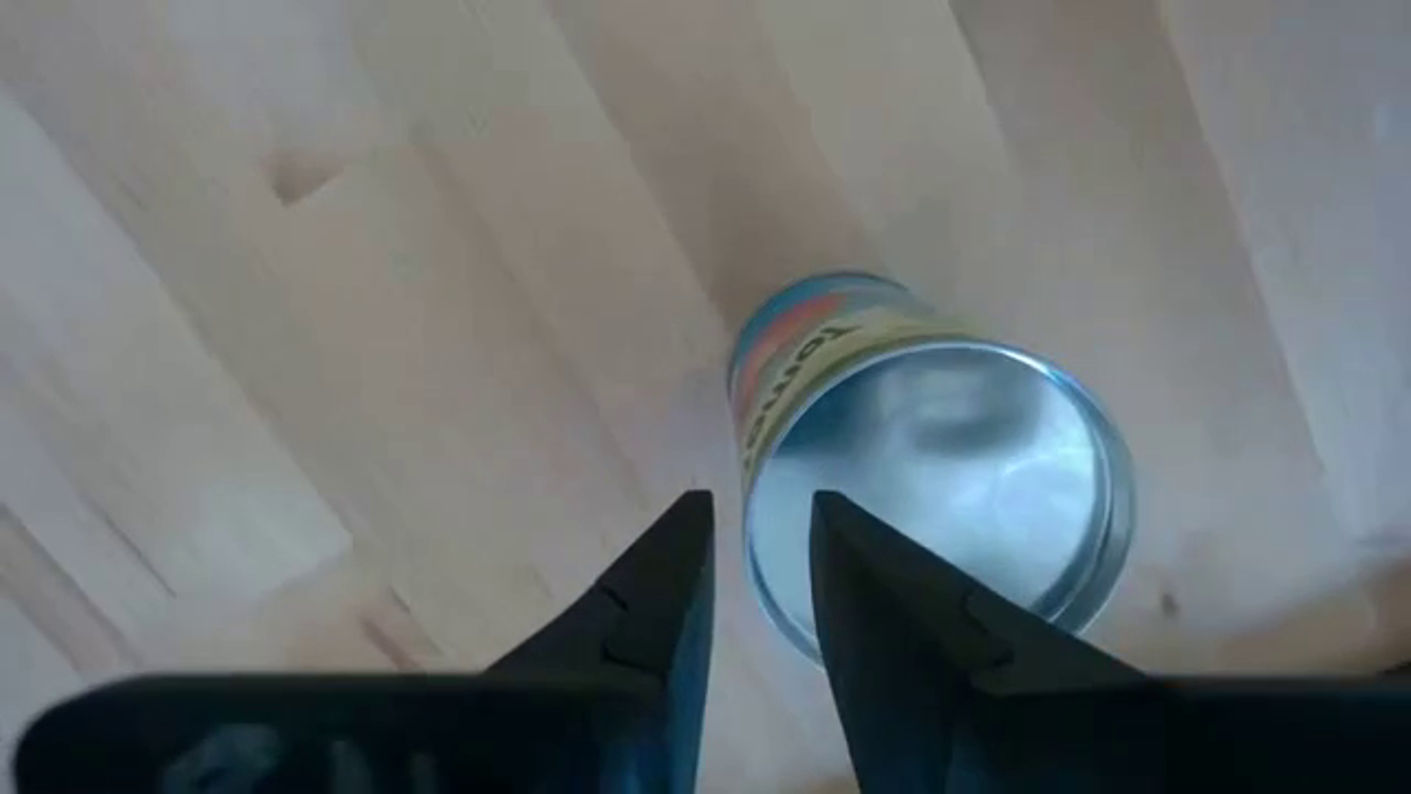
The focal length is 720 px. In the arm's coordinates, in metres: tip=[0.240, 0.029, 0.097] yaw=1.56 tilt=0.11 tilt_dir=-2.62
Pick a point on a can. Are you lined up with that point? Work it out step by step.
Can: at (898, 411)
Where the gripper would land: (768, 479)
Error right in the image ≈ 0.023 m
Error up in the image ≈ 0.009 m
Image right, in the arm's axes = (cos(yaw), sin(yaw)) = (cos(1.56), sin(1.56)) = (0.011, 1.000)
Image up, in the arm's axes = (-sin(yaw), cos(yaw)) = (-1.000, 0.011)
Move = error right × image right + error up × image up = 0.023 × (0.011, 1.000) + 0.009 × (-1.000, 0.011) = (-0.009, 0.023) m
Target = tip + move = (0.240, 0.029) + (-0.009, 0.023) = (0.231, 0.052) m
Length of the move = √((-0.009)² + 0.023²) = 0.025 m
Lined up (within 0.02 m)? 0.025 ≥ 0.02, so no
